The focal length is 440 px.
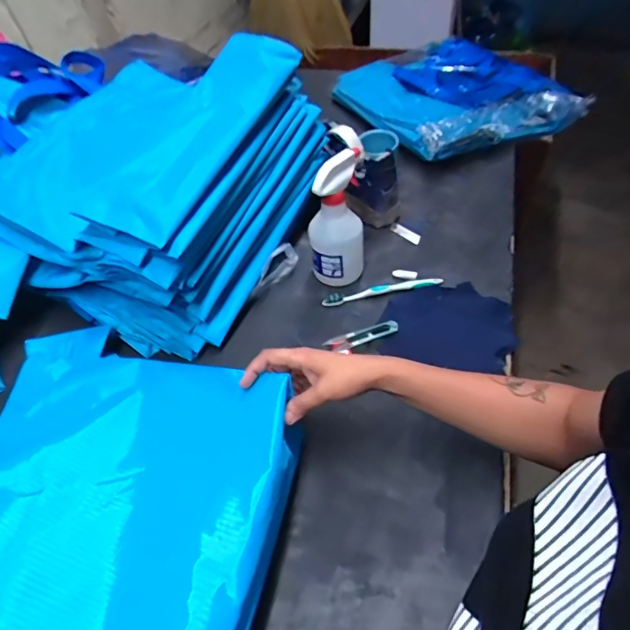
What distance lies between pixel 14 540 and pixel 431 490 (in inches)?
15.59

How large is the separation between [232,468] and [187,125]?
45.3 centimetres

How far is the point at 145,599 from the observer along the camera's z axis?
38.0cm

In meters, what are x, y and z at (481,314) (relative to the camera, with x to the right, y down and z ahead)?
(0.228, -0.001, 0.602)

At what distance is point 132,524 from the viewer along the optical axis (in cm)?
41.5

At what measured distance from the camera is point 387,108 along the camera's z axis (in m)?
0.924

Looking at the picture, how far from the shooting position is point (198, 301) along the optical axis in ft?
1.901

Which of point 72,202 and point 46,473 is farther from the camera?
point 72,202

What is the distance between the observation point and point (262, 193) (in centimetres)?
66.3

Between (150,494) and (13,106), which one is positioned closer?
(150,494)

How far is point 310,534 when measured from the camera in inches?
17.72

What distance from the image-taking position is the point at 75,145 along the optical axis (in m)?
0.657

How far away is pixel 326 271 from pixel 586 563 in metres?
0.488

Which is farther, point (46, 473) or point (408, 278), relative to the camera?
point (408, 278)

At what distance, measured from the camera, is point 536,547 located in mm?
252

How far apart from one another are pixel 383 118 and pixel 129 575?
894 mm

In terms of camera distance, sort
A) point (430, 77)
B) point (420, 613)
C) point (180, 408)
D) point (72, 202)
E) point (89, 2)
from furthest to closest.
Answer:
point (89, 2)
point (430, 77)
point (72, 202)
point (180, 408)
point (420, 613)

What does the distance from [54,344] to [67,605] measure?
33.1 centimetres

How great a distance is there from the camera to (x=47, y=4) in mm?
1173

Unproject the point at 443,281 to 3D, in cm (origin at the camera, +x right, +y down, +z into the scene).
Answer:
(19.2, -5.0, 65.6)

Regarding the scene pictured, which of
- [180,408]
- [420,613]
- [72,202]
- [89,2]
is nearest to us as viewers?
[420,613]

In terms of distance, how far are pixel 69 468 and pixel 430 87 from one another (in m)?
0.947

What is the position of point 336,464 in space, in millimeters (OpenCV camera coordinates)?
(25, 172, 505)
